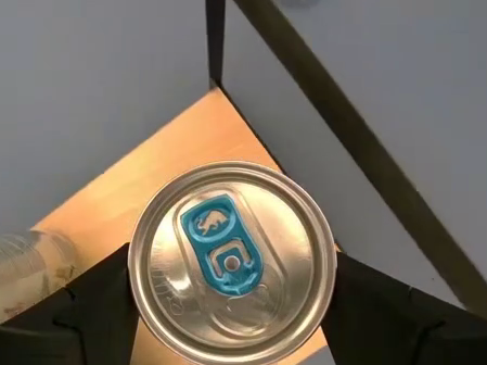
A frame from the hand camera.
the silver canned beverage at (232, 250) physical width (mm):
52
